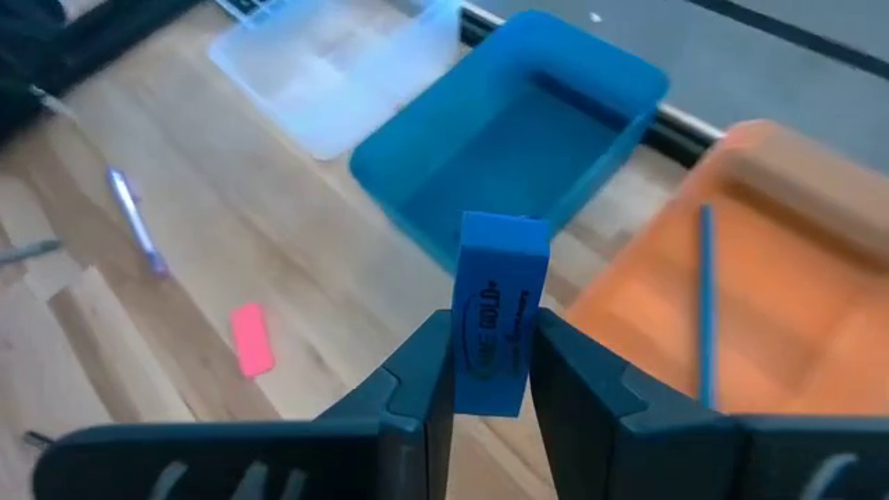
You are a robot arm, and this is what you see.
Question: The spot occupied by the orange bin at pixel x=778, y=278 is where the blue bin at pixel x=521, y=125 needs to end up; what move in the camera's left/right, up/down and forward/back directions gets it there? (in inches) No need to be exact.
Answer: 6 in right, 5 in down, 3 in back

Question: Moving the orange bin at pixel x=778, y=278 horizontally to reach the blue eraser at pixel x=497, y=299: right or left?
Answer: Left

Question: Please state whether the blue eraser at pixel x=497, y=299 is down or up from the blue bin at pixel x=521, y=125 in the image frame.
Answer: Down

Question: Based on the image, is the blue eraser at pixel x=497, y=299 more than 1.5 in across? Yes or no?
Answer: No

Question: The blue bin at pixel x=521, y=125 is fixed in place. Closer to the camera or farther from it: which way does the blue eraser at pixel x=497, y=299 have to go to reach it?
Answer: Farther

